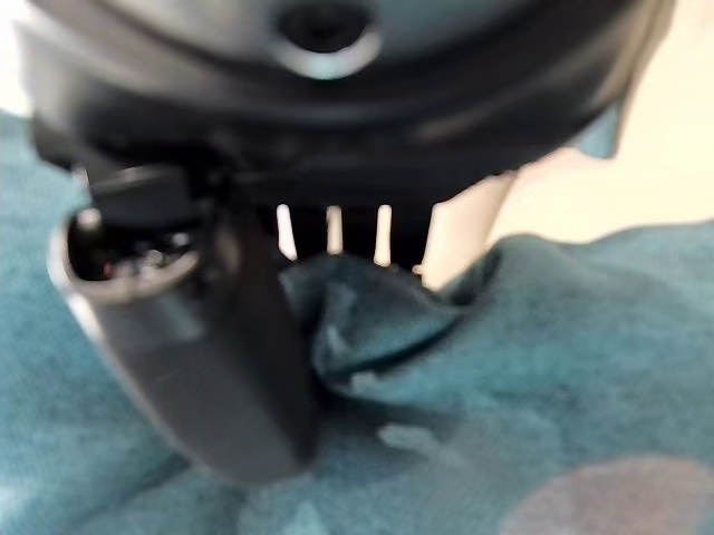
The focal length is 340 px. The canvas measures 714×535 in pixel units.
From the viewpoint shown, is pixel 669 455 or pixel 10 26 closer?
pixel 10 26

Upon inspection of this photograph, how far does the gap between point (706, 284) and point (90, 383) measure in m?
0.166

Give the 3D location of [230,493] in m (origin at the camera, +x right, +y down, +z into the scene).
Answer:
(-0.032, 0.054, 0.085)

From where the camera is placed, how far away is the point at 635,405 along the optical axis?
8.4 centimetres

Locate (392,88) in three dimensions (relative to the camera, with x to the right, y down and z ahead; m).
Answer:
(0.005, -0.027, 0.048)

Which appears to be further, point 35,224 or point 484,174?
point 35,224

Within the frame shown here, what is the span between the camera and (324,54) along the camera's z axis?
0.143 feet

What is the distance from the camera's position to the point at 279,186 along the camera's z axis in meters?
0.065

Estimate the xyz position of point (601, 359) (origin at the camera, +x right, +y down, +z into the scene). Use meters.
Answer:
(0.063, 0.021, 0.086)

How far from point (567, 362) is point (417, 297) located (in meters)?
0.043

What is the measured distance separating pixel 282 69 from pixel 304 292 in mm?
51

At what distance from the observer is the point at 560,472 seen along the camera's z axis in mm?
86

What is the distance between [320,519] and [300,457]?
16mm

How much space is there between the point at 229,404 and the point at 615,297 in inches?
3.81

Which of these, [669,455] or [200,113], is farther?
[669,455]

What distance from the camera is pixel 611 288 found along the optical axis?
0.291ft

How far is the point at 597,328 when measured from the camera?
0.086m

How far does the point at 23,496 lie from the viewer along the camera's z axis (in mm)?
77

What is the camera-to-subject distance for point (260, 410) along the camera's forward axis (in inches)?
2.69

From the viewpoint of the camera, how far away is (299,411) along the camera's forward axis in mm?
76

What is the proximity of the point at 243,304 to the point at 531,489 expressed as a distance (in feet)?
0.279
